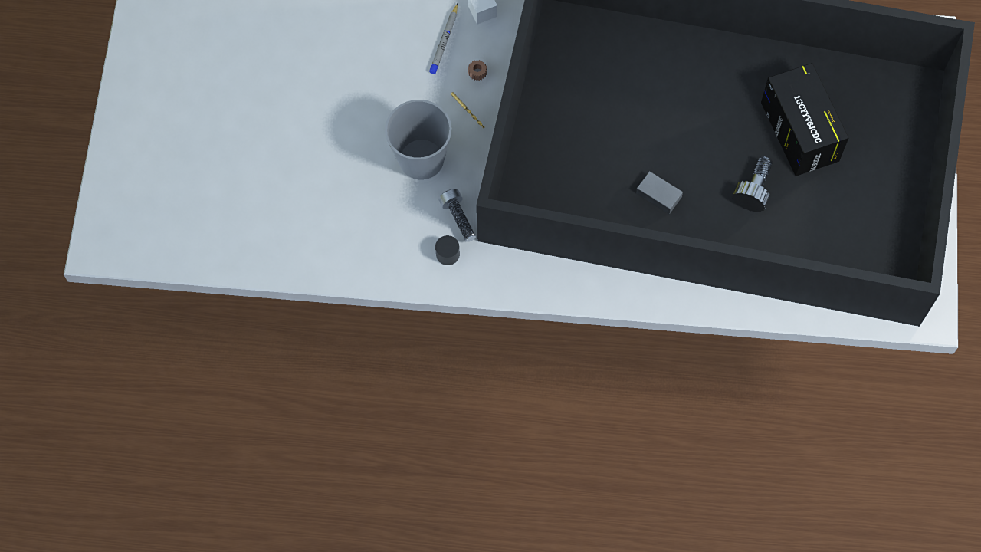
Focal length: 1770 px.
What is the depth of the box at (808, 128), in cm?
239.5
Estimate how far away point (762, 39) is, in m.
2.504
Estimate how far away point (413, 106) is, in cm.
238.2
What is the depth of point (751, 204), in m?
2.387
